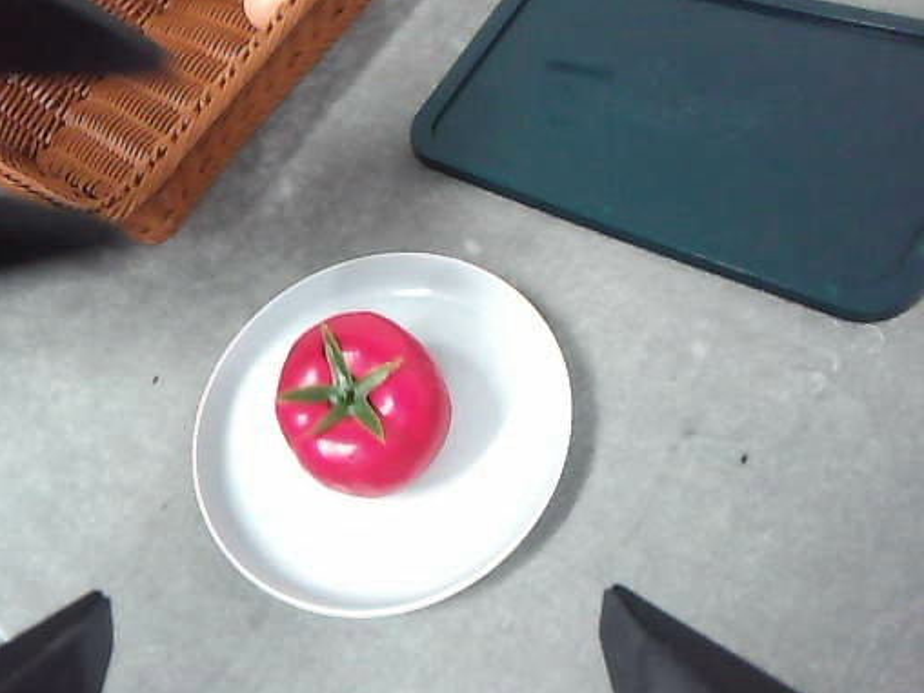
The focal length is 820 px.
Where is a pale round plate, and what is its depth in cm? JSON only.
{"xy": [506, 441], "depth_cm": 37.9}
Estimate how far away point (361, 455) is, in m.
0.34
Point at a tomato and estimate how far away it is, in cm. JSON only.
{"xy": [361, 406], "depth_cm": 33.7}
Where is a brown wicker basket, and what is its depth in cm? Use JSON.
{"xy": [159, 93], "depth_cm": 54.5}
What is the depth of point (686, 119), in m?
0.42
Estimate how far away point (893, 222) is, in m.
0.36
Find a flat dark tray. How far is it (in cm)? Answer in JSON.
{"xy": [690, 131], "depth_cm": 41.7}
